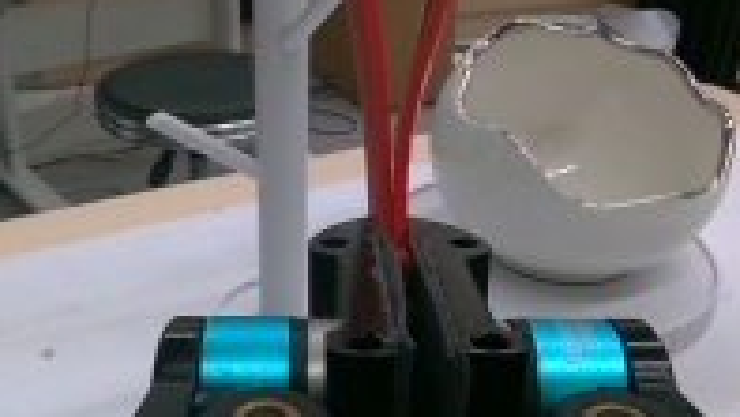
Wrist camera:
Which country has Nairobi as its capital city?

Nairobi is the capital of Kenya.

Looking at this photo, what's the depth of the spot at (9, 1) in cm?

169 cm

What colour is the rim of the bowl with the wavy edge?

The wavy rim is silver.

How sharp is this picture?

Rather soft and low resolution

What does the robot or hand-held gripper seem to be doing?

Holding a thin red item near a white post

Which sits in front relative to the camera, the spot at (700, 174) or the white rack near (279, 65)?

the white rack near (279, 65)

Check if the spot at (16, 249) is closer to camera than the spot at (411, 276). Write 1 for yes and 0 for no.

0

